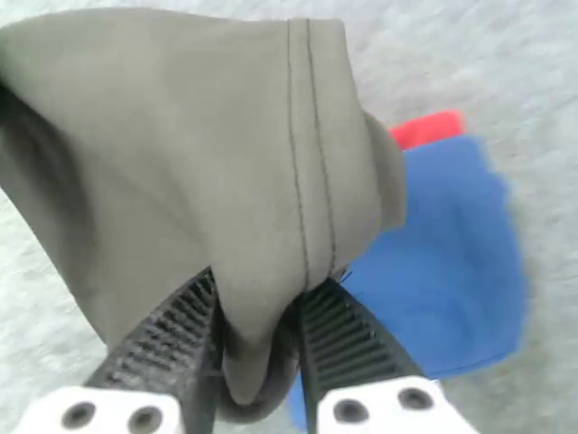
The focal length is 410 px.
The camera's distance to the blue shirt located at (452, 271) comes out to twenty-four centimetres.
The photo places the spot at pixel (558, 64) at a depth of thirty-one centimetres.
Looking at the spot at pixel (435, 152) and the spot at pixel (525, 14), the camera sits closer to the spot at pixel (435, 152).
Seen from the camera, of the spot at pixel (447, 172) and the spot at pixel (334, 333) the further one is the spot at pixel (447, 172).
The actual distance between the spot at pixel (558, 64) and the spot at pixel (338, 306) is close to thirty centimetres.
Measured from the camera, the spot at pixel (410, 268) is twenty-four centimetres away.
